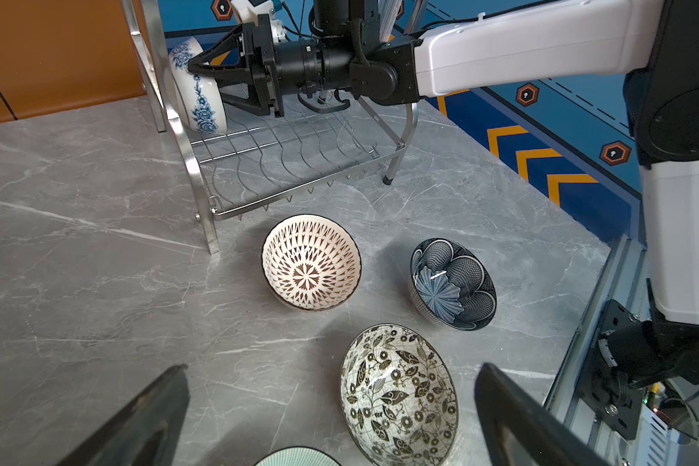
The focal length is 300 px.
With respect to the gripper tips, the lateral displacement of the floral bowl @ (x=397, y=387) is 68mm to the right.
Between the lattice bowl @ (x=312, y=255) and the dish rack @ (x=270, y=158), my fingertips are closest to the lattice bowl.
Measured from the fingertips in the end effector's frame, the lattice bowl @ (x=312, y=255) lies 28mm to the left, 129mm down and 255mm forward.
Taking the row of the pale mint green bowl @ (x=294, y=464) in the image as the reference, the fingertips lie above it.
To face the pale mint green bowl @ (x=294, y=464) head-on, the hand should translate 31mm to the left and 185mm down.
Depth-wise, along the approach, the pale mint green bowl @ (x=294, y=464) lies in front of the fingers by 63mm.
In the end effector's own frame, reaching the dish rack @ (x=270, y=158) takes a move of 105mm to the left, 58mm down and 416mm forward.
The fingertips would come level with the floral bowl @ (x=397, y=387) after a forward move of 143mm.
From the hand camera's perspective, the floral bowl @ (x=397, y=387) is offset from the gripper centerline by 213mm down.
